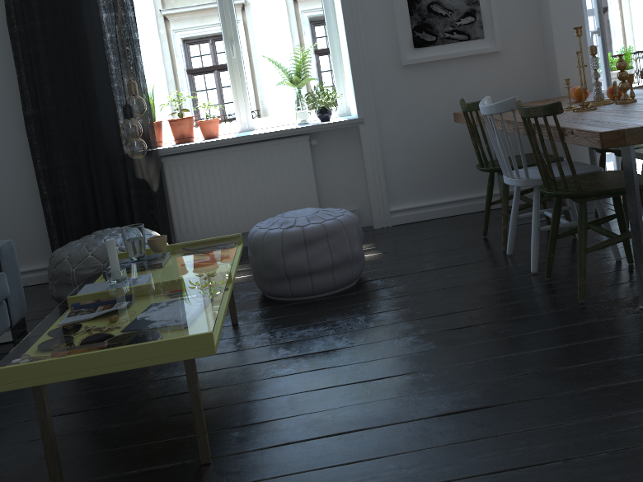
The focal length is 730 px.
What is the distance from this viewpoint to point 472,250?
4.03m

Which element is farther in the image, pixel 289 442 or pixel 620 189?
pixel 620 189

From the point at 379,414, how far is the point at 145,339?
24.3 ft

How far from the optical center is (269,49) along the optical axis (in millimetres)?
5196

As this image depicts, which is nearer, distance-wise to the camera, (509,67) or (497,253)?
(497,253)

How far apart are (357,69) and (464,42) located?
2.49 ft

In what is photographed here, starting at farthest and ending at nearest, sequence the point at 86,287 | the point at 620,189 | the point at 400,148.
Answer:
the point at 86,287 → the point at 400,148 → the point at 620,189

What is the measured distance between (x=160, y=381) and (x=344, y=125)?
2453 millimetres

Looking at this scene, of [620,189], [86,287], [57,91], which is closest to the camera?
[620,189]

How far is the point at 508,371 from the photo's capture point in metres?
2.47

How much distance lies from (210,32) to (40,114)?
1327 mm

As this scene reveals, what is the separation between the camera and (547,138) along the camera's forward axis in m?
3.03

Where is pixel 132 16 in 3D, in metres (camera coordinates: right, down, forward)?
(-1.22, -1.43, 4.53)

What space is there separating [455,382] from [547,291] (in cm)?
94

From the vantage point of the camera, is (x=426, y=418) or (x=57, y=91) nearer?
(x=426, y=418)

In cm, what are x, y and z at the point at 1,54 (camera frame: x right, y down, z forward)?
(-208, -121, 464)

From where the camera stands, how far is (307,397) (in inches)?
99.8

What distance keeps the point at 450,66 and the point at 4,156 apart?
3023 mm

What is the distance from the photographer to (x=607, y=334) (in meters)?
2.63

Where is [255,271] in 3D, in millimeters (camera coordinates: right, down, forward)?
(-329, 149, 3729)

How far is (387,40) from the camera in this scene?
15.6 feet

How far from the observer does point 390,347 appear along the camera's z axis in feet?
9.37

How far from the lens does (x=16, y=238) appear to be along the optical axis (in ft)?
16.1
